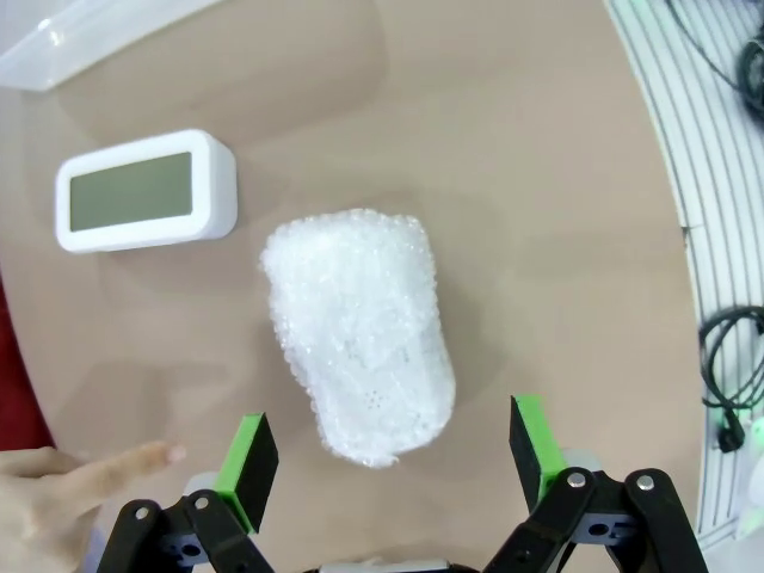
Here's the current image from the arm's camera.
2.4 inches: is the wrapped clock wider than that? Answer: yes
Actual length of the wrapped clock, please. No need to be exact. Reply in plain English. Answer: 6 inches end to end.
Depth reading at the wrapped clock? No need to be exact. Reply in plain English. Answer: I'd estimate 9 inches.
